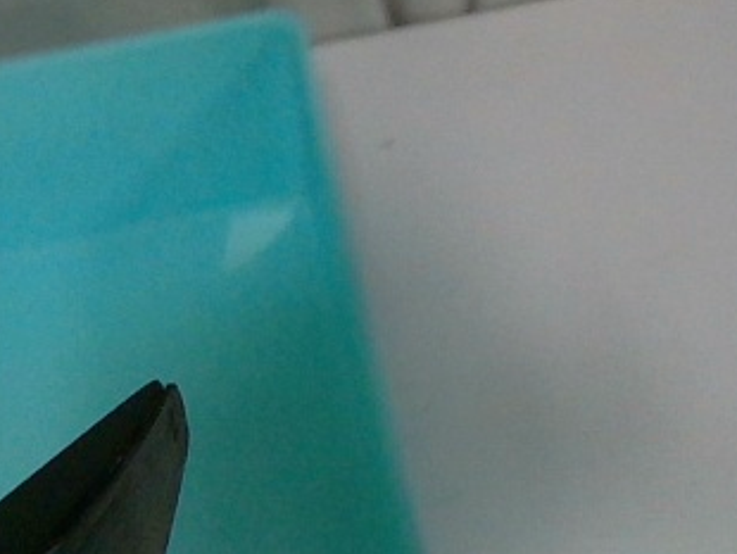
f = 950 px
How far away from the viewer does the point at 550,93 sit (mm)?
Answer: 450 mm
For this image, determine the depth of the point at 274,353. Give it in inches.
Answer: 15.2 in
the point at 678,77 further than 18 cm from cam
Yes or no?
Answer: yes
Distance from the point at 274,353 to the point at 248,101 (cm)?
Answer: 10.0 cm
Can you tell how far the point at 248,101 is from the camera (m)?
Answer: 0.372 m
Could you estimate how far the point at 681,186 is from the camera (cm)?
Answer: 41.9 cm
